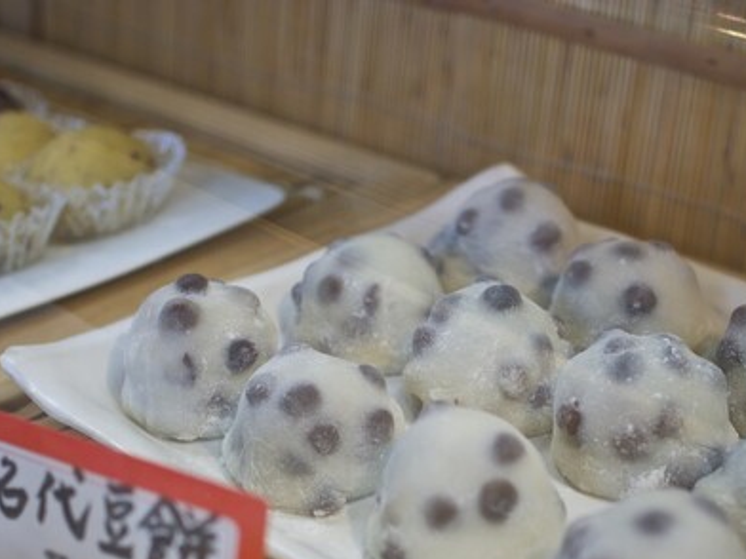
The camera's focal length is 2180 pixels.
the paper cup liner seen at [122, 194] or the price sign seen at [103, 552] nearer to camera the price sign
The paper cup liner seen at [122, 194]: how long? approximately 5.4 cm
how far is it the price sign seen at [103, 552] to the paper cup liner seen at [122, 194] approximately 27.6 cm
